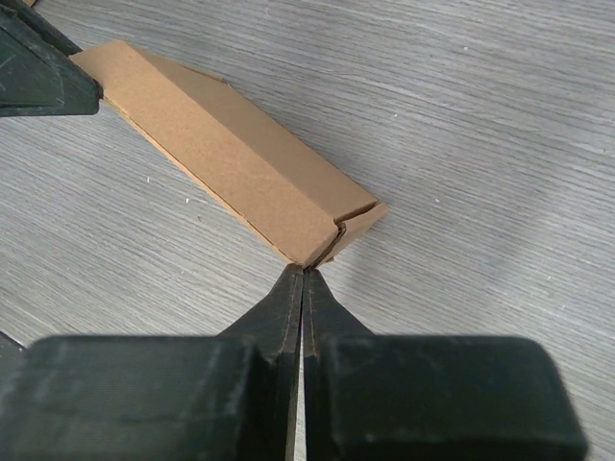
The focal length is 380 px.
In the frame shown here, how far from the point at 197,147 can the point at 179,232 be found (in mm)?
127

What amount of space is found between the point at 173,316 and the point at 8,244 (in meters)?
0.166

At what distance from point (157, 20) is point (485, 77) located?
21.2cm

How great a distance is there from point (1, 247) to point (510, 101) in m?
0.387

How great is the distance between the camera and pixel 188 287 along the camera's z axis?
0.259m

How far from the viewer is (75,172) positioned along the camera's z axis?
0.281 m

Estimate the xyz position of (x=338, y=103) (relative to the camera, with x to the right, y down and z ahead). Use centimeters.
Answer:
(1.7, -7.5, 22.1)

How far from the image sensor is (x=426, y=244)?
0.212 metres

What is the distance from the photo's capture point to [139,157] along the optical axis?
263mm

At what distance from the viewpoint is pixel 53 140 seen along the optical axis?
0.935 feet

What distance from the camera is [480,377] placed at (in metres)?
0.033

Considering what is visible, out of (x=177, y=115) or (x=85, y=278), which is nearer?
(x=177, y=115)

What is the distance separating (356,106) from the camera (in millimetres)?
218

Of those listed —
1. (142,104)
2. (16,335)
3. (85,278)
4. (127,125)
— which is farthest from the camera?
(16,335)

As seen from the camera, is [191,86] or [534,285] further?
[534,285]

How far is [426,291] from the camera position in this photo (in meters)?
0.213

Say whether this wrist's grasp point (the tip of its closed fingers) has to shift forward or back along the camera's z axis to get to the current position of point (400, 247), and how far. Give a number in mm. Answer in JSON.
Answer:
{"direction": "forward", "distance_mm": 67}

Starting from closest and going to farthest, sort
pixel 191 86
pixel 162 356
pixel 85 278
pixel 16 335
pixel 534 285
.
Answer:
1. pixel 162 356
2. pixel 191 86
3. pixel 534 285
4. pixel 85 278
5. pixel 16 335

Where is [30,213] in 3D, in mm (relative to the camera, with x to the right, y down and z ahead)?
(-223, -13, 297)

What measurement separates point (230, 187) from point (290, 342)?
0.076m

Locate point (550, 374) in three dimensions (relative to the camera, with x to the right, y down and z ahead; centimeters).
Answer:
(2.2, 1.3, 3.3)

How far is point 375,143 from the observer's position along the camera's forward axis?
8.51 inches

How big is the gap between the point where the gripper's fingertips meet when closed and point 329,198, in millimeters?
33

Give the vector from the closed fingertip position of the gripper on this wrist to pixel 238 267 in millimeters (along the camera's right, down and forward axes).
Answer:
(-43, 6, 97)

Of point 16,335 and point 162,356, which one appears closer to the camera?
point 162,356

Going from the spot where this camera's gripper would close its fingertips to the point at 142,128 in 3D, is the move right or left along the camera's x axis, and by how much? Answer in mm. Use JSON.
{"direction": "left", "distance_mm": 62}

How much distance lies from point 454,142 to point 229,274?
159 mm
